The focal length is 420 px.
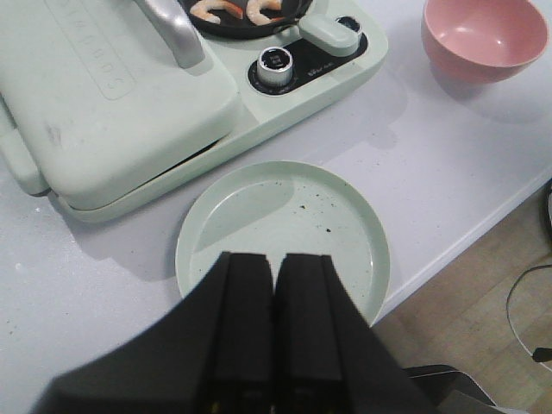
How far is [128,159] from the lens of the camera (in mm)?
319

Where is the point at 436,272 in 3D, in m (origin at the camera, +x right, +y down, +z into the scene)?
(0.146, 0.077, 0.387)

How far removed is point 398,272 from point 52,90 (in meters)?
0.329

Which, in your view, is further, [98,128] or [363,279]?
[363,279]

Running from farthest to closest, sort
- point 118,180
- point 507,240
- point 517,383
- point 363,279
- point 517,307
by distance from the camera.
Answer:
1. point 507,240
2. point 517,307
3. point 517,383
4. point 363,279
5. point 118,180

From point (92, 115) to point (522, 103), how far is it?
0.449 m

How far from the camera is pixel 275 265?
37.8 centimetres

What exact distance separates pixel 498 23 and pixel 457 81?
9.4 centimetres

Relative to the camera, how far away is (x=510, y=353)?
43.69 inches

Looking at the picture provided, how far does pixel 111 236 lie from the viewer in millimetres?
387

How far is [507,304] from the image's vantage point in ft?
3.834

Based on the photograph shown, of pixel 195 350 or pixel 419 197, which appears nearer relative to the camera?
pixel 195 350

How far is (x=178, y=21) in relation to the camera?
0.324 metres

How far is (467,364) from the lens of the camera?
109.3 cm

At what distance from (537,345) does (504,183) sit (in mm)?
927

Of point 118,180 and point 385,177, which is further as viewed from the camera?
point 385,177

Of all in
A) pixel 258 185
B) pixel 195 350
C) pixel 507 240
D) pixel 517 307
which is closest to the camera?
pixel 195 350

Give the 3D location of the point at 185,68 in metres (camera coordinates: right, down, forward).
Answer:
(-0.075, -0.098, 0.347)

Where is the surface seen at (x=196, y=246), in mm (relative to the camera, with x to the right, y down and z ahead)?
(-72, 52, 380)

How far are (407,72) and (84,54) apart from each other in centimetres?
34.6

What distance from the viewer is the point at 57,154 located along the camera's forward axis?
0.316 meters

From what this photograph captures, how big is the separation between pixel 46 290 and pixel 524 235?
1299 millimetres

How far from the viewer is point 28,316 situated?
35.2 cm
